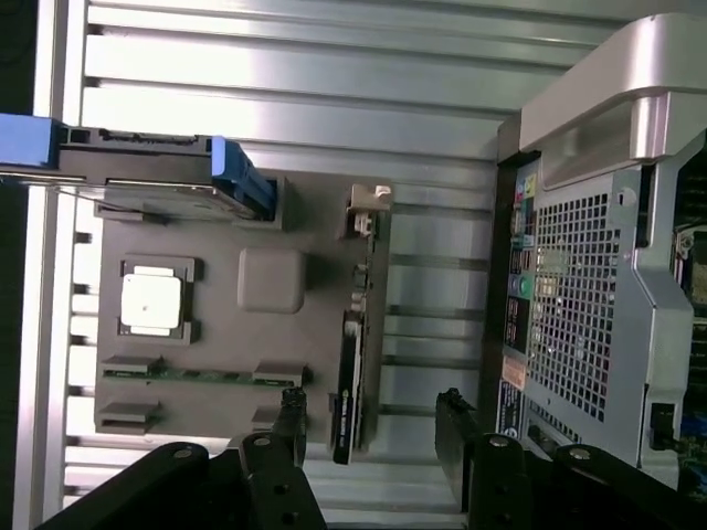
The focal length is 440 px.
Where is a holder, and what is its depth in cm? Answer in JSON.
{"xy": [271, 279], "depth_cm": 19.4}
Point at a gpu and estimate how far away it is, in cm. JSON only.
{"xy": [350, 370], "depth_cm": 26.2}
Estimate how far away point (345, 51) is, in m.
0.337
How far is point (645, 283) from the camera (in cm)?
18.5
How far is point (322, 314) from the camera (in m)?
0.337
